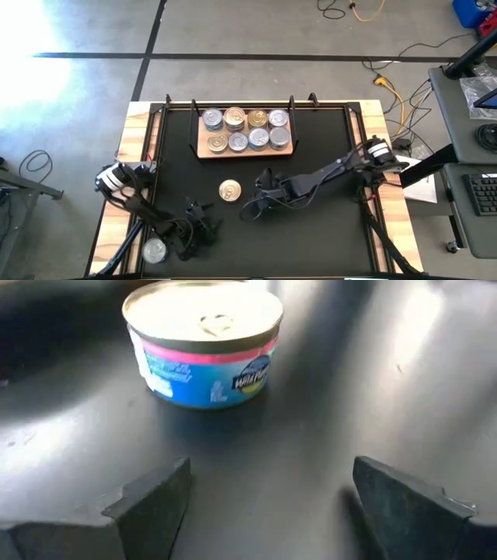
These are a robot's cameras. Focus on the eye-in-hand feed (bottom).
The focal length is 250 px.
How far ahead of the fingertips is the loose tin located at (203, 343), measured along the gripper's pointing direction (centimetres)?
about 1.8 centimetres
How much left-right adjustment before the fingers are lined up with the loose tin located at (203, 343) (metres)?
left 0.031 metres
